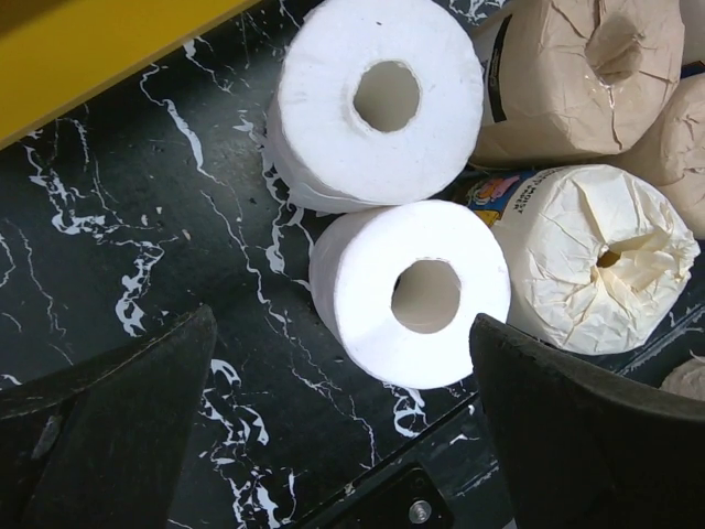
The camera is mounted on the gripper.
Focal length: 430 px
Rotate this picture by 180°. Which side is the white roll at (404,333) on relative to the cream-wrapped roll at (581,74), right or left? right
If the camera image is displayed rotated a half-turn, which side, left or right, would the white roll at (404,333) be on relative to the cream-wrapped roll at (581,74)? right
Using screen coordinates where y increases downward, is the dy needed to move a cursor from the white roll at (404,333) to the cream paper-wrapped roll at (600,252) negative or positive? negative
